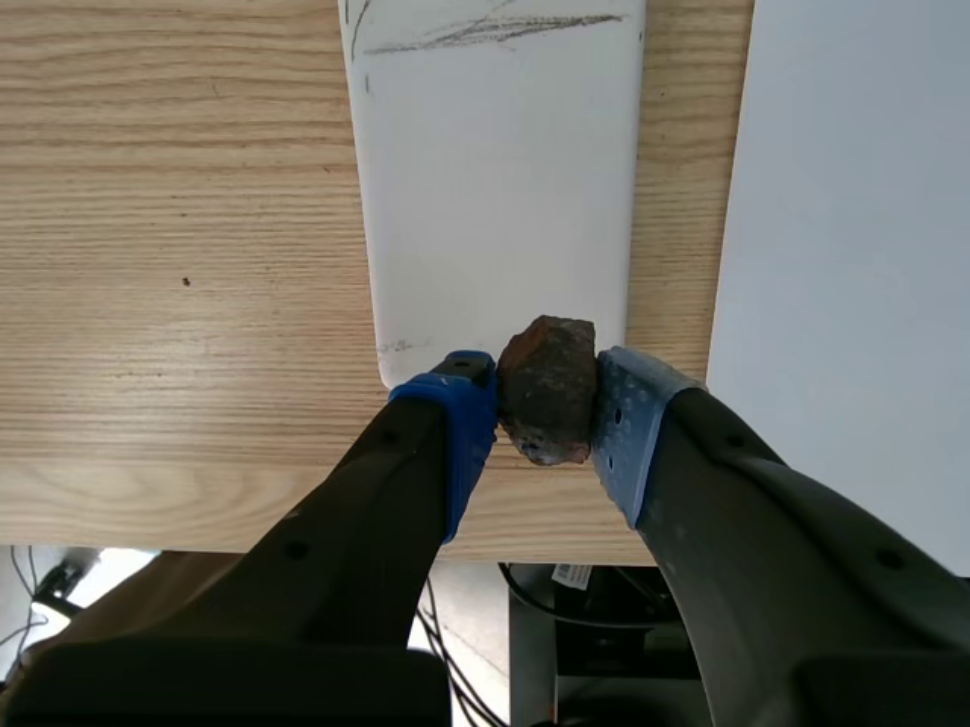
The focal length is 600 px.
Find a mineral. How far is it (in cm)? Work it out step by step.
Location: (549, 386)
Endpoints: (547, 317), (547, 465)
Size in pixels = 465 - 317 = 148 px
Real size ≈ 3.3 cm
Distance = focal length · real size / size in pixels = 600 · 3.3 / 148 = 13.4 cm
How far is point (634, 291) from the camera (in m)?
0.149
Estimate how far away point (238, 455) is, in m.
0.179
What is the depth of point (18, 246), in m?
0.155
